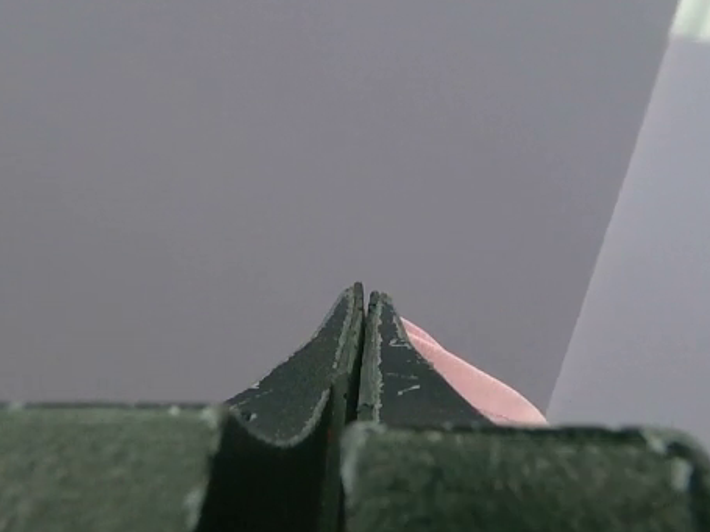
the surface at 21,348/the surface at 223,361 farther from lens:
The surface at 223,361.
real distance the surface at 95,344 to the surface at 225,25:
34.1 centimeters.
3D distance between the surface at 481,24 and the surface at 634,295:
48.9 centimeters.
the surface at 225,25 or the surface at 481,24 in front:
The surface at 225,25.
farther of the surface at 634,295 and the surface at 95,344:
The surface at 634,295.
